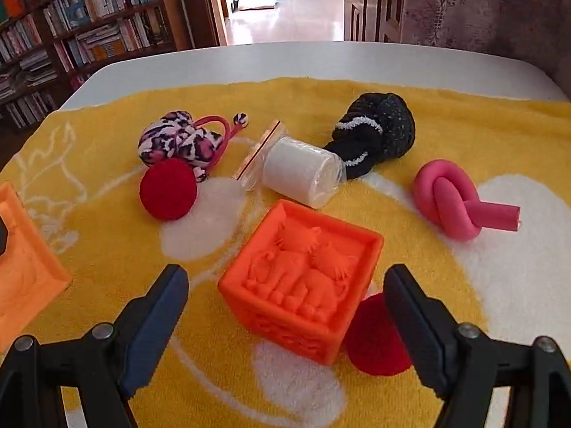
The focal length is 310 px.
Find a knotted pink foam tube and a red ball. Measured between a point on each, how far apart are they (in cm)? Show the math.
Knotted pink foam tube: pixel (443, 190), depth ≈ 17.4 cm
Red ball: pixel (168, 187), depth ≈ 19.0 cm
Difference in the image plane ≈ 17.6 cm
Depth difference = 19.0 − 17.4 = 1.6 cm
Total distance = √(difference in the image plane² + depth difference²) = √(17.6² + 1.6²) = 17.7 cm
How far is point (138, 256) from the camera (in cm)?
18.4
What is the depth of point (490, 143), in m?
0.23
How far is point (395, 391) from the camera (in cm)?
11.9
